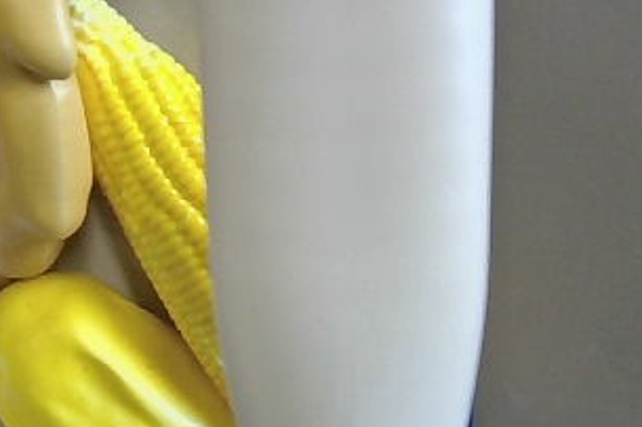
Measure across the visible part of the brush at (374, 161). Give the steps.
Actual span ≈ 3.2 cm
Edge pixels: (209, 161), (491, 161)
Span in the image = 491 - 209 = 282 px
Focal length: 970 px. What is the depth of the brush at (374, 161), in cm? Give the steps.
Depth = focal length · actual span / span in the image = 970 · 3.2 / 282 = 11.0 cm
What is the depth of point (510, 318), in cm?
32.7
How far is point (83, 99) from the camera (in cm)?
28.2
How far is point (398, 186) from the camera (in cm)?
10.4
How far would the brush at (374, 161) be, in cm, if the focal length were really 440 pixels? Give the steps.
Depth = focal length · actual span / span in the image = 440 · 3.2 / 282 = 5.0 cm
